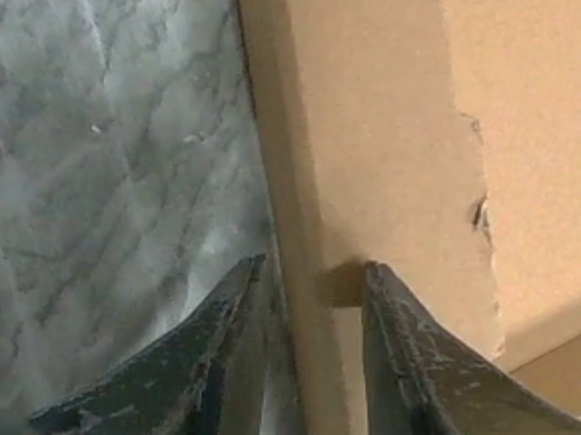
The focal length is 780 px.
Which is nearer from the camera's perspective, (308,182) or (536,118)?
(308,182)

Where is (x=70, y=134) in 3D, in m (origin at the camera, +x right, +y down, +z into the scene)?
(-0.041, -0.016, 0.148)

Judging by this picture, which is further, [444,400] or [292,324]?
[292,324]

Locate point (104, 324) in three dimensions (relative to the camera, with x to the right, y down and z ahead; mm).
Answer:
(-36, 21, 156)

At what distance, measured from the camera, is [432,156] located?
15.7cm

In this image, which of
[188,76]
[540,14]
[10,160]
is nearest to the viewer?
[10,160]

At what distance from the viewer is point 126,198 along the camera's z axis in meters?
0.158

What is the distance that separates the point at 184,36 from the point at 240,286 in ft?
0.219

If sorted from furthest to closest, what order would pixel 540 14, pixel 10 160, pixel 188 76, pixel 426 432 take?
1. pixel 540 14
2. pixel 188 76
3. pixel 10 160
4. pixel 426 432

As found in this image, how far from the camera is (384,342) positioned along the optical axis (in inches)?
4.01

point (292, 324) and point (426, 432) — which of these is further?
point (292, 324)

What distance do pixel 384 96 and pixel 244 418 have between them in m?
0.070

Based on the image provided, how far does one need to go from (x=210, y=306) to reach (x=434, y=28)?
7.3 centimetres

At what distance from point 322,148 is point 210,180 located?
0.035 m

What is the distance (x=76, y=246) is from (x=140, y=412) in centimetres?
7.8

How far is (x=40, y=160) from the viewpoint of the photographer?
0.474 feet

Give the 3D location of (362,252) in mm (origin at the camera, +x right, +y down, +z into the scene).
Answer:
(14, 7, 155)

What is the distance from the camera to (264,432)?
0.614ft

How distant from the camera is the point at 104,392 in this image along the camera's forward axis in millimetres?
85

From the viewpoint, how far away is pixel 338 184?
0.493 ft

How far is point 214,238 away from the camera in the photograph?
0.174 m

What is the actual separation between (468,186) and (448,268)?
0.018m

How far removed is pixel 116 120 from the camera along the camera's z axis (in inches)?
6.11
